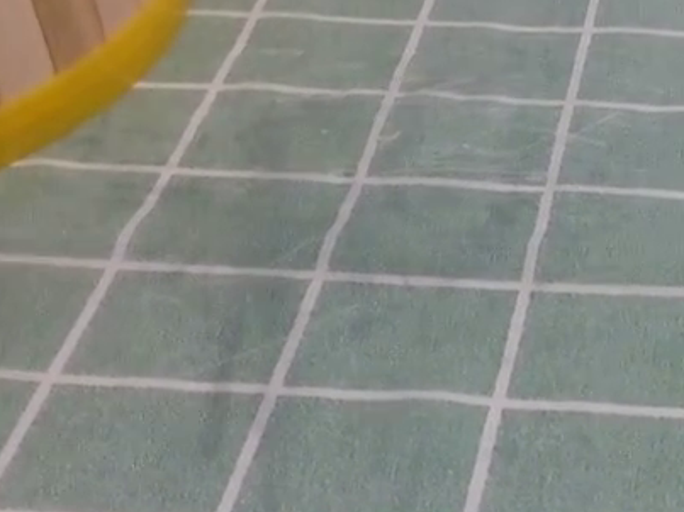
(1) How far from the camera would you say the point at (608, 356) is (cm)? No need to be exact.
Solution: about 33 cm
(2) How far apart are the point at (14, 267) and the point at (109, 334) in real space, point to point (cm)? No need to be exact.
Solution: about 4 cm
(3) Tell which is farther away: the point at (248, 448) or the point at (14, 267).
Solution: the point at (14, 267)
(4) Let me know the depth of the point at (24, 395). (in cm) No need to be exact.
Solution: about 34 cm
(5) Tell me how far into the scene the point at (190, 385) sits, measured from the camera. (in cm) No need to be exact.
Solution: about 34 cm
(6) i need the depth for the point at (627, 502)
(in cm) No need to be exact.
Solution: about 29 cm
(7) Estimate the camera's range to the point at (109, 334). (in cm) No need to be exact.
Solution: about 36 cm
